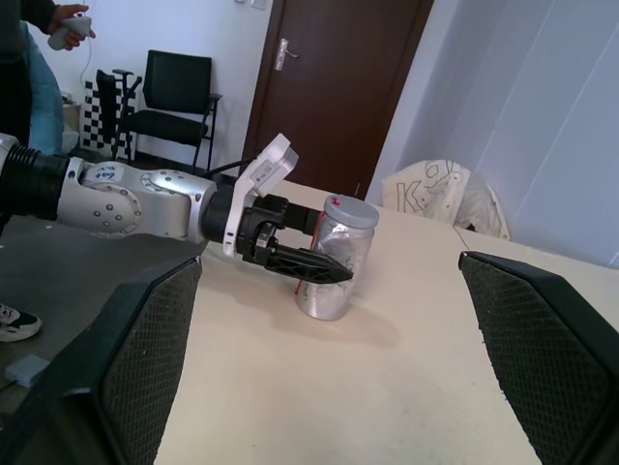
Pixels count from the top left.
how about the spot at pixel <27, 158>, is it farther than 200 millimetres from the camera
yes
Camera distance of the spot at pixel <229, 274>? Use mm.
approx. 396 millimetres
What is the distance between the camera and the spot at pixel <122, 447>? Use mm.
approx. 60 millimetres
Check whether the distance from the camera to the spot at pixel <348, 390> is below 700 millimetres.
yes
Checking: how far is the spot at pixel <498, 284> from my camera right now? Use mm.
approx. 86 millimetres
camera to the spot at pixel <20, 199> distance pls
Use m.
approx. 0.285 metres
